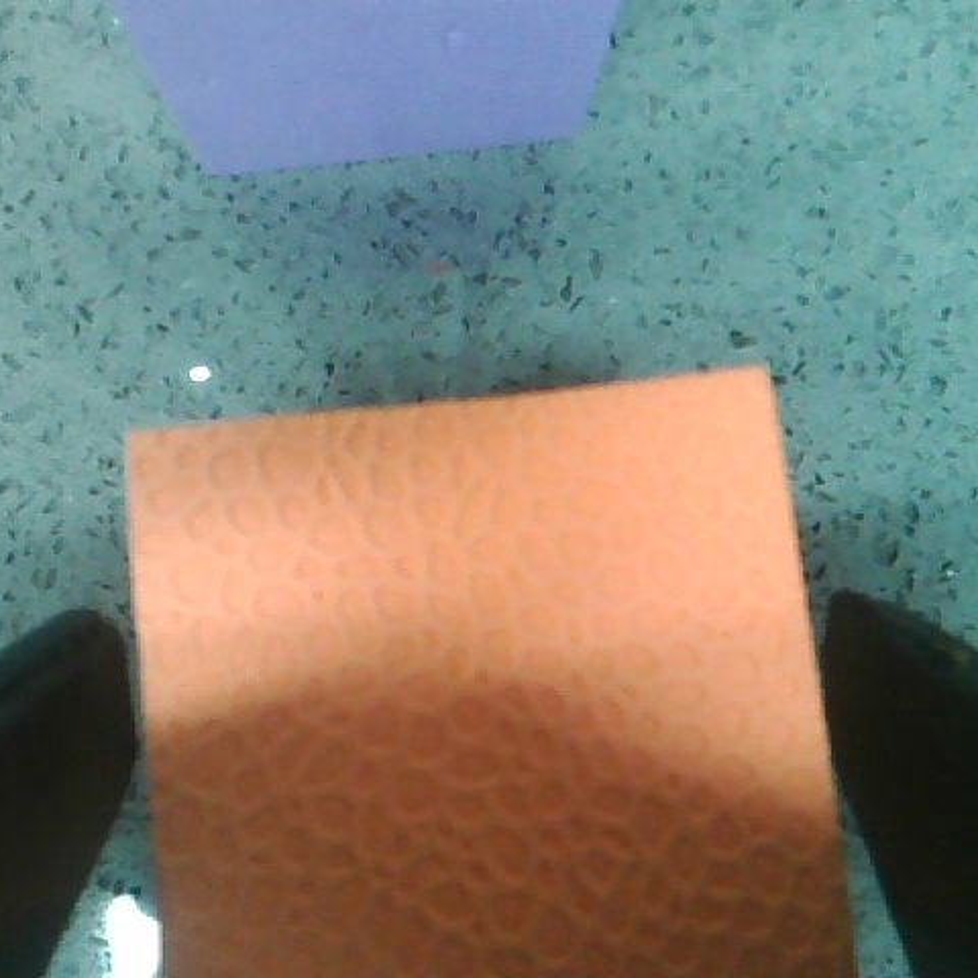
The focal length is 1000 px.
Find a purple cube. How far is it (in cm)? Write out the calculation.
Pixel: (272, 82)
Edge pixels: (161, 86), (591, 86)
Span in pixels = 591 - 161 = 430 px
Actual span: about 6.0 cm
Depth = focal length * actual span / span in pixels = 1000 * 6.0 / 430 = 14.0 cm
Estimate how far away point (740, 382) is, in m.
0.092
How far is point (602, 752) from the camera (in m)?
0.087
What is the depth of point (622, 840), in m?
0.087
